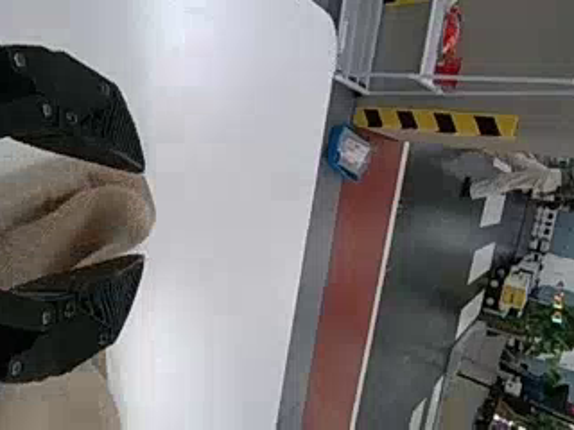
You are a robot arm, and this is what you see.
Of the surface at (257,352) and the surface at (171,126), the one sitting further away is the surface at (257,352).
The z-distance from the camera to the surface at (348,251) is 249.0cm.
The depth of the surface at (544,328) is 752.7cm.
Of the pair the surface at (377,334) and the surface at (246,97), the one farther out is the surface at (377,334).
